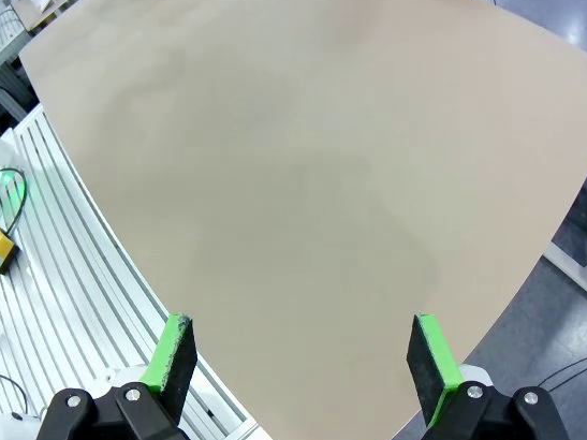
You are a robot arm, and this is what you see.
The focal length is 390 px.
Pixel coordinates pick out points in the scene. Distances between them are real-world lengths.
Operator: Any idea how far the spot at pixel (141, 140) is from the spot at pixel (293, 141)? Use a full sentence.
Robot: The estimated distance from the spot at pixel (293, 141) to the spot at pixel (141, 140) is 0.211m.
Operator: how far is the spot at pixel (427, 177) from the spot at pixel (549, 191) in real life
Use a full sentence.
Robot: The actual distance between the spot at pixel (549, 191) and the spot at pixel (427, 177) is close to 0.127m.
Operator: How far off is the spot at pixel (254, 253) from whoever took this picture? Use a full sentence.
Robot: Seen from the camera, the spot at pixel (254, 253) lies at a depth of 0.362m.
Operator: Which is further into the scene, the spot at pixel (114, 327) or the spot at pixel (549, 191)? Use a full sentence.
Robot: Between the spot at pixel (549, 191) and the spot at pixel (114, 327), the one that lies farther from the camera is the spot at pixel (114, 327).
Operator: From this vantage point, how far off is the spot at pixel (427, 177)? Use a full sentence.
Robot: The spot at pixel (427, 177) sits 0.358m from the camera.
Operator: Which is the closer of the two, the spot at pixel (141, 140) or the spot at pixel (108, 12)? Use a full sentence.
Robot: Of the two, the spot at pixel (141, 140) and the spot at pixel (108, 12), the one nearest the camera is the spot at pixel (141, 140).
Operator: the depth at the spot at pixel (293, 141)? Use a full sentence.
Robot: The camera is separated from the spot at pixel (293, 141) by 0.415m.
